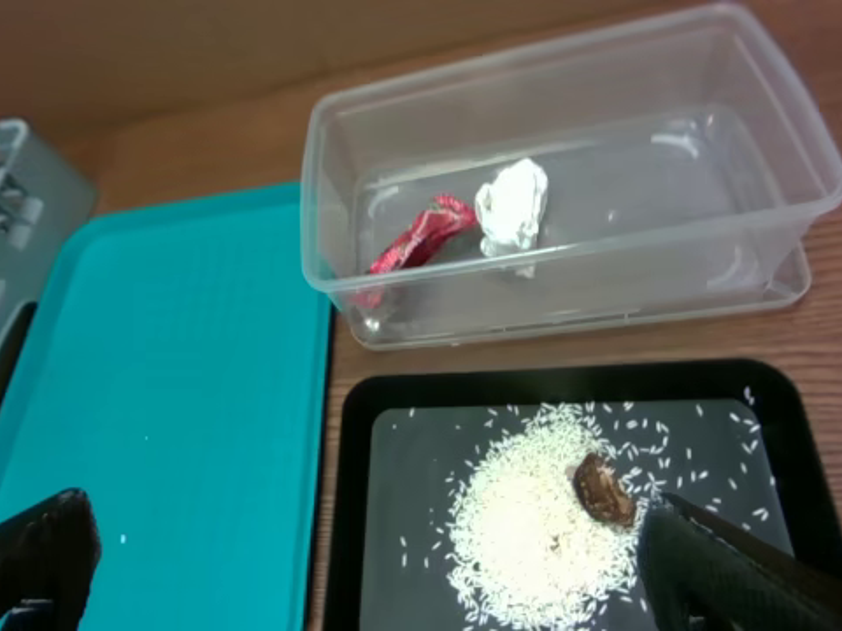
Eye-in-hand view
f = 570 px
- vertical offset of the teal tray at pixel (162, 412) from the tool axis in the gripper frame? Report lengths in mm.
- 199 mm down
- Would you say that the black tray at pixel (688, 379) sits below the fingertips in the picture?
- no
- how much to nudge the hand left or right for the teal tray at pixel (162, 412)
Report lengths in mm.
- 170 mm left
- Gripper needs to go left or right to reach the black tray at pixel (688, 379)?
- right
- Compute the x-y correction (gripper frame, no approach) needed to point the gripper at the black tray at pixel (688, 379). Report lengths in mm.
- 202 mm right, 114 mm down
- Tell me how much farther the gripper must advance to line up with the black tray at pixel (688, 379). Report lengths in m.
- 0.236 m
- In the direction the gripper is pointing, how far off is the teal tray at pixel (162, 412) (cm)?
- 32.1 cm
